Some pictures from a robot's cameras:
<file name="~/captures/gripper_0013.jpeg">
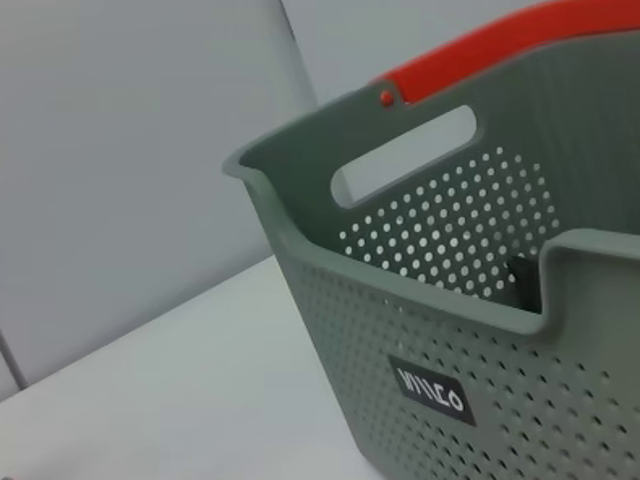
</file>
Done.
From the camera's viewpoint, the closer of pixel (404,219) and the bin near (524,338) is the bin near (524,338).
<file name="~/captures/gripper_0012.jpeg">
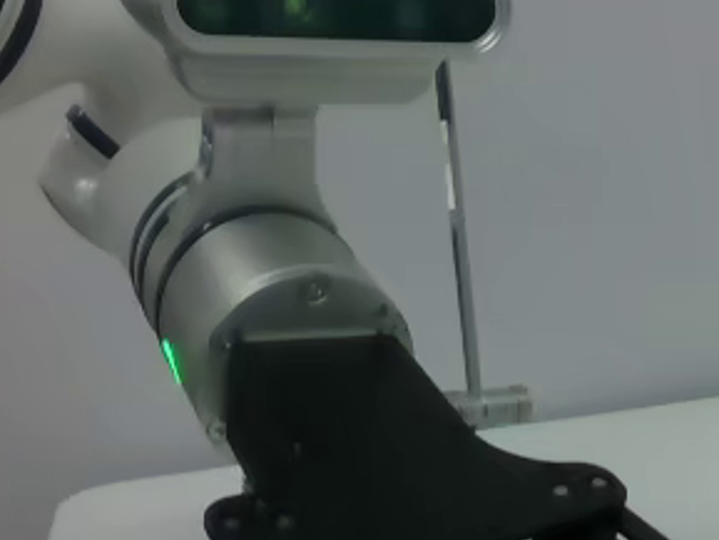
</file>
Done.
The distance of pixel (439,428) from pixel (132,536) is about 15.0 inches.
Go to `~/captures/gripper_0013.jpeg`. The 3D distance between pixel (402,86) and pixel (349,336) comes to 7.5 inches.
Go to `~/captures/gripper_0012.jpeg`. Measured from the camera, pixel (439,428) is 15.1 inches away.
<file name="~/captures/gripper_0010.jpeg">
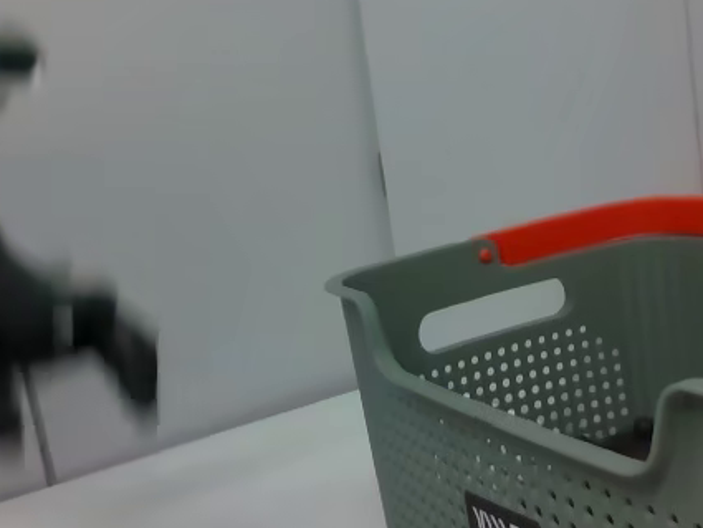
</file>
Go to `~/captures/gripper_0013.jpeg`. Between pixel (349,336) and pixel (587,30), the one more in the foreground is pixel (349,336).
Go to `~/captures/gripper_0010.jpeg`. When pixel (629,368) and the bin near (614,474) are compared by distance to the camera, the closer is the bin near (614,474).
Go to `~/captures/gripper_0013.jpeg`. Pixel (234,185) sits 38.2 inches from the camera.
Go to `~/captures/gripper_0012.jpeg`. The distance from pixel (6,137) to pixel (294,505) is 19.9 inches.
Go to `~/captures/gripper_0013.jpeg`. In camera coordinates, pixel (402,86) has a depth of 24.1 inches.
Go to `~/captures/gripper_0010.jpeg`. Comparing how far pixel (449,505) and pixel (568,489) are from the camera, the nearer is pixel (568,489).
